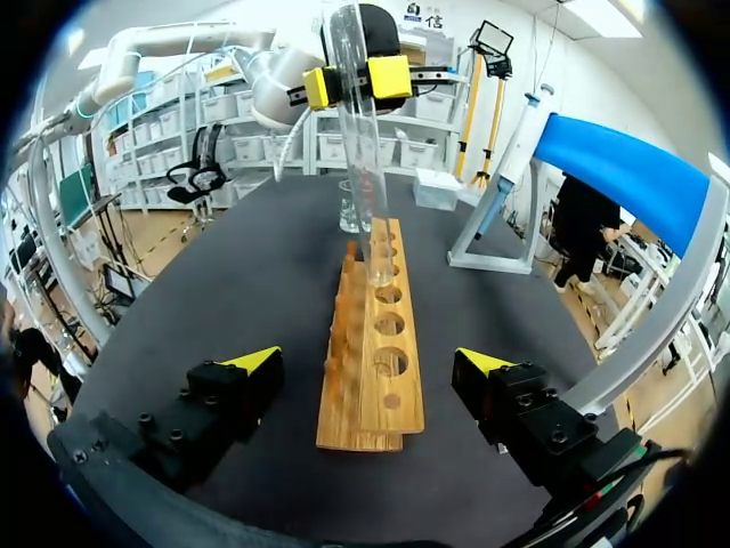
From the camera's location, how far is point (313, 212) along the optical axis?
48.9 centimetres

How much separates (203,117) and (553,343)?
2.733 metres

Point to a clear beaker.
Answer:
[351, 210]

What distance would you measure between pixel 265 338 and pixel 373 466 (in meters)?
0.170

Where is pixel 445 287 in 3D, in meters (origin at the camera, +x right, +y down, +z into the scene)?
(0.107, 0.029, 0.328)

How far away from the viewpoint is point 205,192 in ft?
4.807

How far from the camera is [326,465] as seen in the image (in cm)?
14.0

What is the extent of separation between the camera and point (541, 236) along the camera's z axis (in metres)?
1.846

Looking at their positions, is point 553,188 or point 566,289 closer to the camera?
point 566,289

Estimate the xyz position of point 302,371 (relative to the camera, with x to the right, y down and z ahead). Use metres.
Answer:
(-0.065, 0.101, 0.211)

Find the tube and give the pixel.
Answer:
[356, 137]

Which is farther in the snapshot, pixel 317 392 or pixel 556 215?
pixel 556 215

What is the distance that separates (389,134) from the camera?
1.857 m

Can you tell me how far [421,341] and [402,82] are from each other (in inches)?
9.38

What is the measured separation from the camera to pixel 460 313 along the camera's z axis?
28.8cm

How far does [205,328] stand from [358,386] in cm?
19.2

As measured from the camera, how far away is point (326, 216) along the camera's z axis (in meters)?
0.480

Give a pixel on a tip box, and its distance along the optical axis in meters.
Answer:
(439, 188), 0.529 meters

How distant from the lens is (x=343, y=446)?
14.5 centimetres

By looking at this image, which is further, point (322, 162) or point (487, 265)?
point (322, 162)

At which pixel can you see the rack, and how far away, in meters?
[376, 344], 0.147 meters
